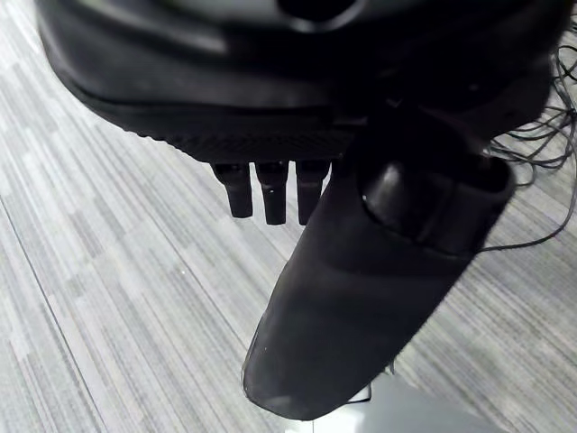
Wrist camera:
From where the picture was taken, the surface at (4, 235) is about 80.9 cm away.
Of the surface at (323, 340) and the surface at (518, 222), the one farther from the camera is the surface at (518, 222).
Comparing how far the surface at (151, 302) and the surface at (478, 396) are from the camera, the nearer is the surface at (478, 396).
Measured in 3D, the distance from the surface at (146, 414) to the surface at (323, 340) is 70.4 cm.
Relative to the camera, the surface at (39, 348) sits at a depth of 66.2 cm.
The photo places the surface at (146, 414) at a depth of 58.3 cm.
The actual distance between the surface at (151, 302) and the surface at (39, 348) is close to 30.0 cm.
